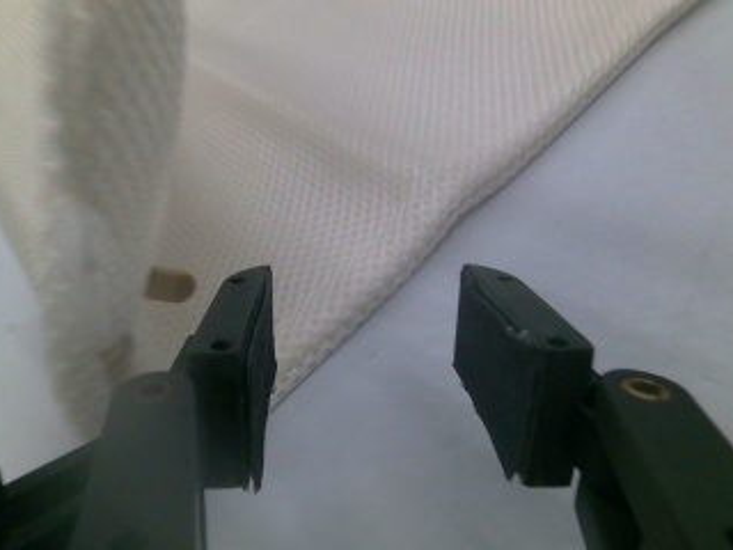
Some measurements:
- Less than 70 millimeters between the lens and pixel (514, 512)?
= nope
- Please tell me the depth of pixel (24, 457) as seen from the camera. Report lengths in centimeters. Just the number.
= 15.6
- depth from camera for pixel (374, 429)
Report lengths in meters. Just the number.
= 0.141
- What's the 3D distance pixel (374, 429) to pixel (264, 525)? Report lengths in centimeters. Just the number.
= 3.9
